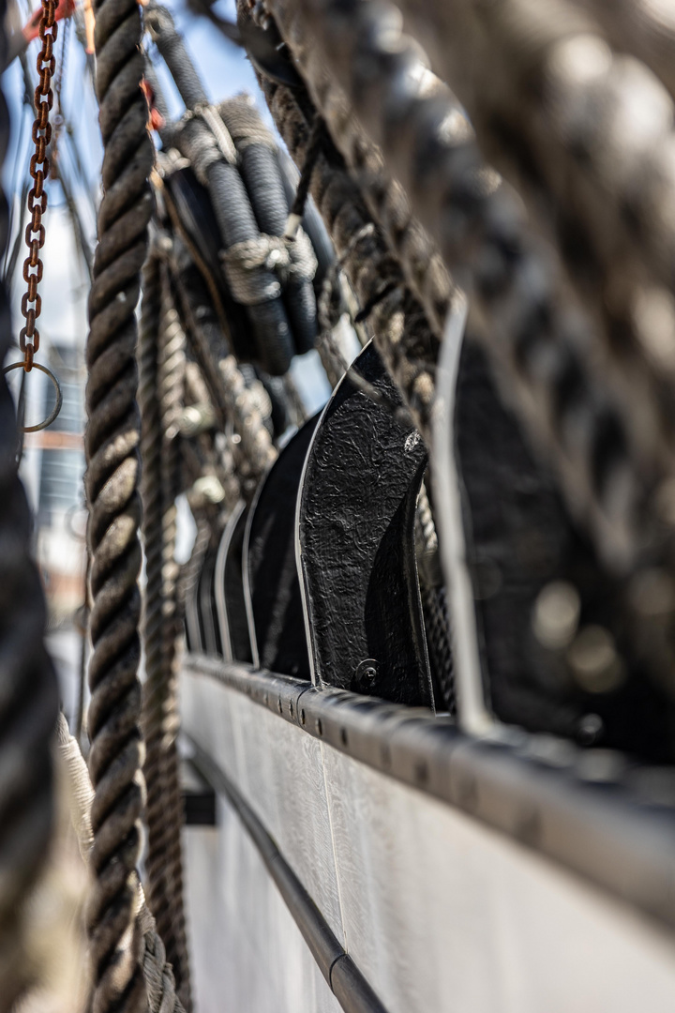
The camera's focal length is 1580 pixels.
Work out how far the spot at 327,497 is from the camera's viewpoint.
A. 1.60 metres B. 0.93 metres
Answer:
A. 1.60 metres
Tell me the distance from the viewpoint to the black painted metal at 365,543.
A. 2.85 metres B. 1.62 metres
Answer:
B. 1.62 metres
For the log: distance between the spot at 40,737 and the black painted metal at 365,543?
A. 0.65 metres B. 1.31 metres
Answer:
A. 0.65 metres
